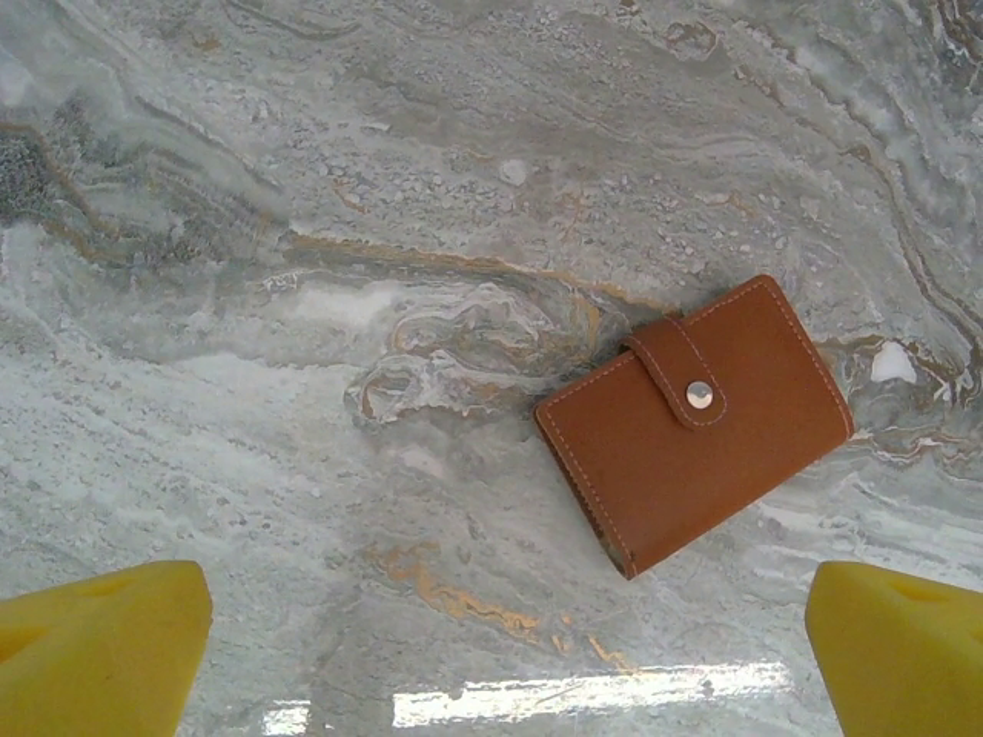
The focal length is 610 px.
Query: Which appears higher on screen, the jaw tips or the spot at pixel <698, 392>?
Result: The spot at pixel <698, 392>
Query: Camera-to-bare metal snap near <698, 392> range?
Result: 8.4 in
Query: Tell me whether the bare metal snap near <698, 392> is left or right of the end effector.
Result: Right
